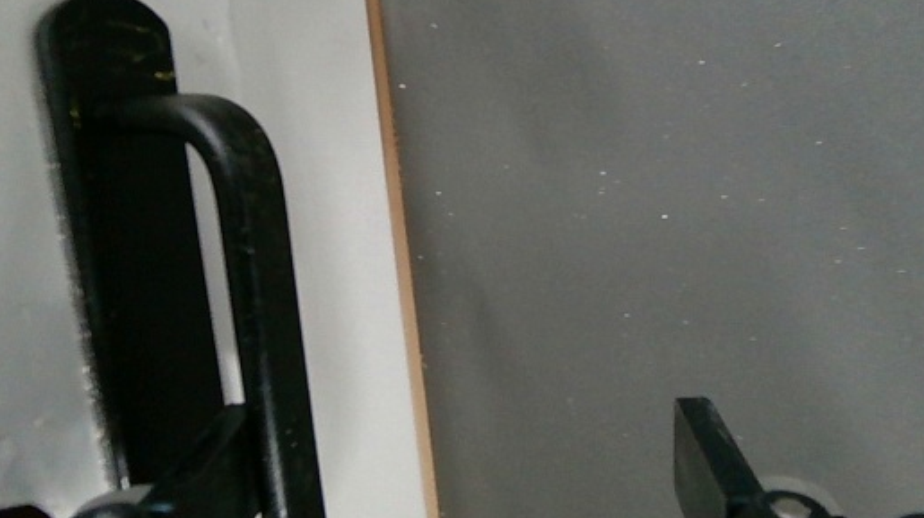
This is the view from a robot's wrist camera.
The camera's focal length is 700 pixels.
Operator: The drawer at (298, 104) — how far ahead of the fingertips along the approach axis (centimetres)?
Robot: About 8.1 cm.
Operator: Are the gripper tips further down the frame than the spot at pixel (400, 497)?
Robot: No.
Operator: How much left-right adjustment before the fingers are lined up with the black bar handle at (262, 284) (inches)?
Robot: 1.4 in left, approximately.
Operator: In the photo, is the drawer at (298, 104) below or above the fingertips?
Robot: The drawer at (298, 104) appears above the fingertips in the photo.
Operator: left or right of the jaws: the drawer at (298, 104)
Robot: left
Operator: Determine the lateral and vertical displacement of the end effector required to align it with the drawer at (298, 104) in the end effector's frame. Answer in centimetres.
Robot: You'd move 6.5 cm left and 8.2 cm up.
